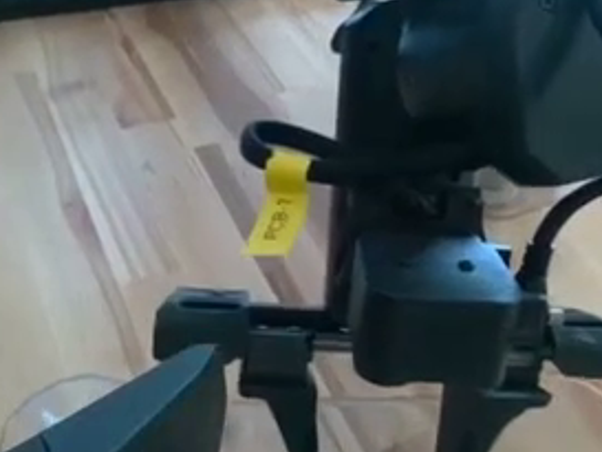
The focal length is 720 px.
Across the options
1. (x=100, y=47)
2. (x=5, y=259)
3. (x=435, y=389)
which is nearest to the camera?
(x=435, y=389)

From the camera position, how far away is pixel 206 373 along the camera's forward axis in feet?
0.317

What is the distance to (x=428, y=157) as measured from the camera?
0.844 ft

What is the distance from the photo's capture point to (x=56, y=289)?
17.90 inches

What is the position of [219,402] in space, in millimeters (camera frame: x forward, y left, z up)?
(105, 12, -26)

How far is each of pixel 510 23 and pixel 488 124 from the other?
3.1 cm

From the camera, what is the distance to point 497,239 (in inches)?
20.23

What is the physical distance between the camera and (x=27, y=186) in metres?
0.518

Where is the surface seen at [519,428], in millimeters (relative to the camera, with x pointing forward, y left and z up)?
(403, -128, -118)

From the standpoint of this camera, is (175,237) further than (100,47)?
No

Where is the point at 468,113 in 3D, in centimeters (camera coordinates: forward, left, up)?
(22.2, -5.3, 3.5)

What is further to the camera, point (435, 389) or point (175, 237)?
point (175, 237)

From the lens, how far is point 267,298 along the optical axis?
460 millimetres

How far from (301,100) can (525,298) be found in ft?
1.320

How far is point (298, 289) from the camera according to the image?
1.535 ft

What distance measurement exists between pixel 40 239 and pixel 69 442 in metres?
0.434

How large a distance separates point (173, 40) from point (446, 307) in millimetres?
512

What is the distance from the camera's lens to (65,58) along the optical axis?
63.2cm

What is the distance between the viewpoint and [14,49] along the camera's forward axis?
636mm

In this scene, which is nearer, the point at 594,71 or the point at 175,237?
the point at 594,71

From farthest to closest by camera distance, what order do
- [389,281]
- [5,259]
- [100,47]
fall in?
[100,47], [5,259], [389,281]

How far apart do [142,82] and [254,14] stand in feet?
0.515

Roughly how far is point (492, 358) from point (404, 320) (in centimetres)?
3.3
